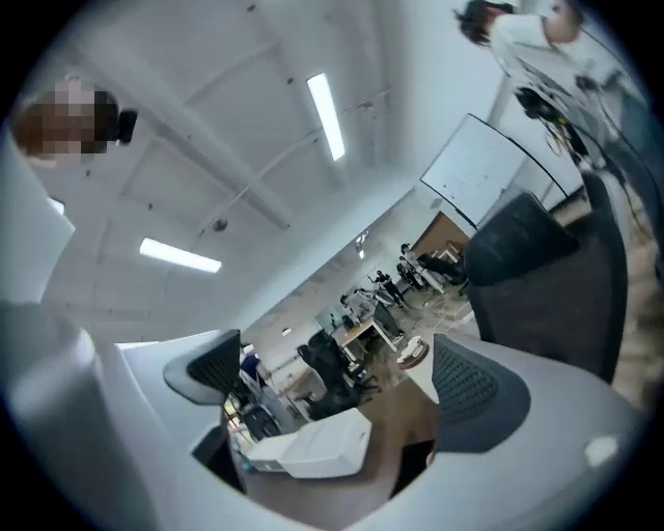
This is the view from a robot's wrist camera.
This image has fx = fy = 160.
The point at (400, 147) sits 2.55 meters from the camera.
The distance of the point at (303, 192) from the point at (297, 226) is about 0.73 meters.
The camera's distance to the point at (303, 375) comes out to 2.06 meters.
